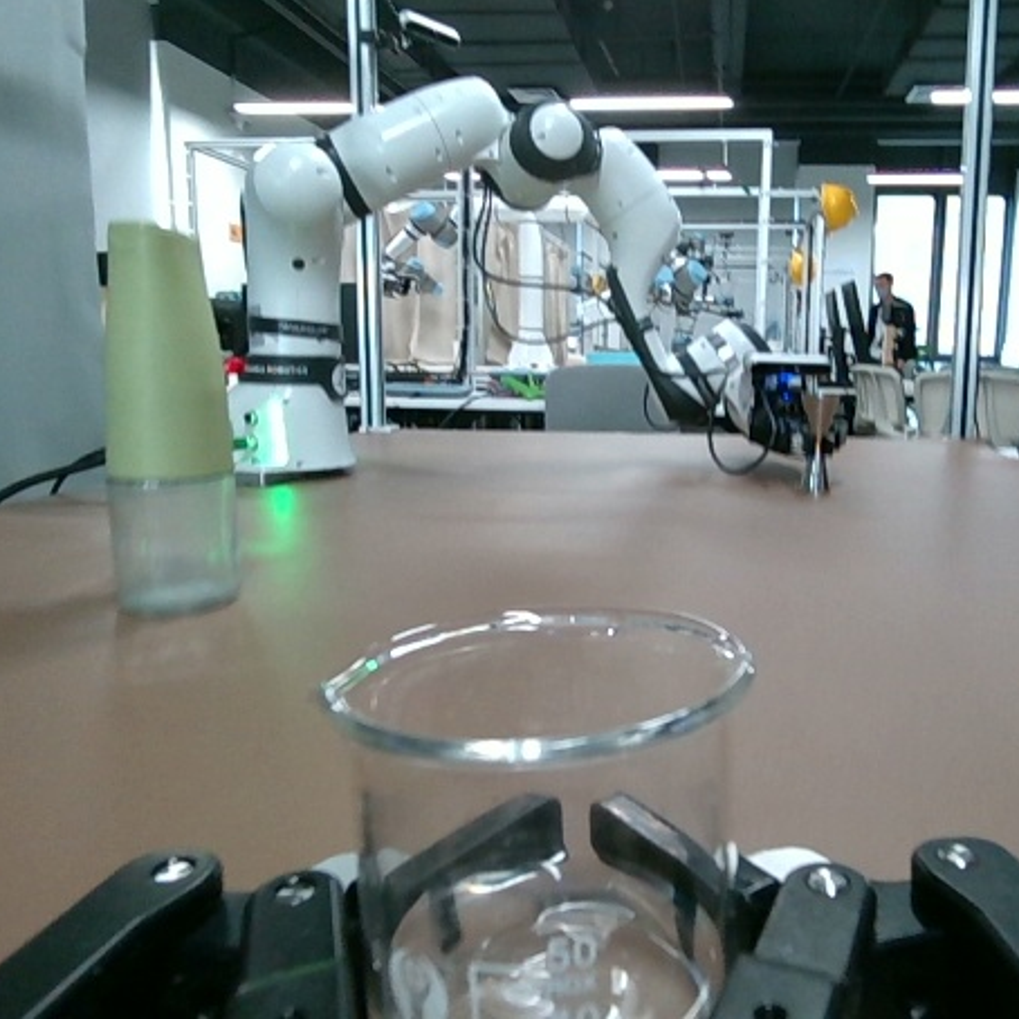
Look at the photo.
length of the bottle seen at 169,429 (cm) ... 23
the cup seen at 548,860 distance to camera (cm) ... 10
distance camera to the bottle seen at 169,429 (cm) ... 52
